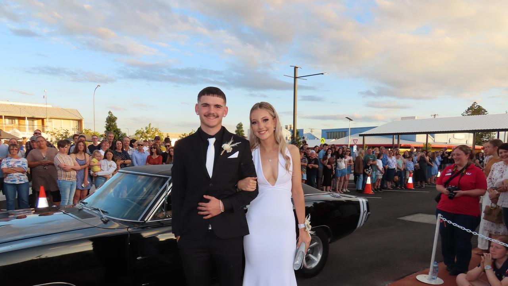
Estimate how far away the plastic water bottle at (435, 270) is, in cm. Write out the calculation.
Opposite edges: (435, 261), (433, 279)
Physical size: about 23.2 cm
Size in pixels = sqrt((435 - 433)^2 + (279 - 261)^2) = 18 px
Focal length: about 320 px
Distance = focal length * physical size / size in pixels = 320 * 23.2 / 18 = 412.4 cm
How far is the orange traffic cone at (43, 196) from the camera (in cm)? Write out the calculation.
Opposite edges: (42, 185), (38, 208)
Physical size: about 38.7 cm
Size in pixels = sqrt((42 - 38)^2 + (208 - 185)^2) = 23 px
Distance = focal length * physical size / size in pixels = 320 * 38.7 / 23 = 538.4 cm
